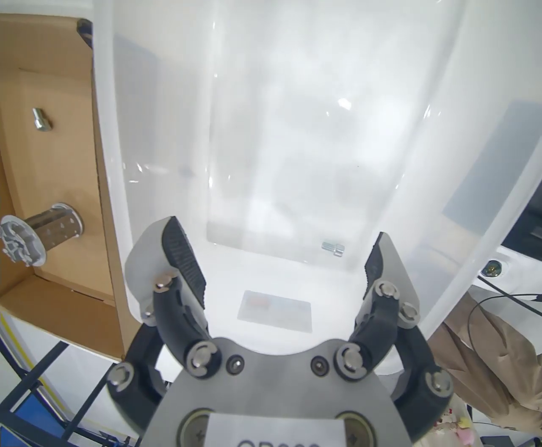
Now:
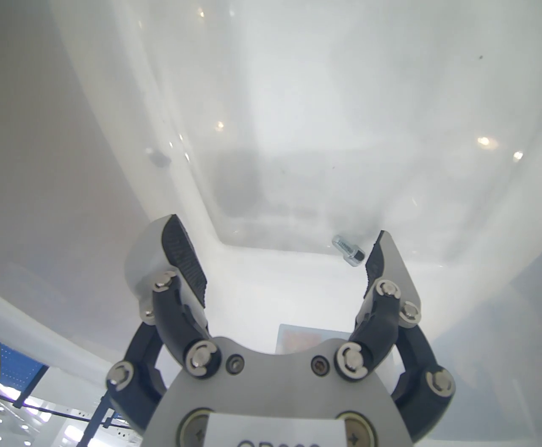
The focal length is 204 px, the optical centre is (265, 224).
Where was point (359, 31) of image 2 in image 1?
[303, 145]
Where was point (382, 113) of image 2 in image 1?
[309, 183]
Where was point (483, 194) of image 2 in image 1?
[358, 234]
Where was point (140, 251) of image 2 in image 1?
on the gripper
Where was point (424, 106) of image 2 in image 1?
[328, 184]
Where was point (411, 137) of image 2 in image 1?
[322, 197]
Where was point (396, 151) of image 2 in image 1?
[315, 203]
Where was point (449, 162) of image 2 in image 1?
[340, 214]
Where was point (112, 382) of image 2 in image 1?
on the gripper
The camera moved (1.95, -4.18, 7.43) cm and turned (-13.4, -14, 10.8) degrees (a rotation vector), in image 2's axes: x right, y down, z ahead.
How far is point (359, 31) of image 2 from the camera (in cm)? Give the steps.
Same point in image 1: (303, 145)
Lens distortion: too large to triangulate
Depth by eye ≈ 7.7 cm
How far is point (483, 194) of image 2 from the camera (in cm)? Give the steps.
Same point in image 1: (358, 234)
Lens distortion: too large to triangulate
Depth by eye ≈ 10.8 cm
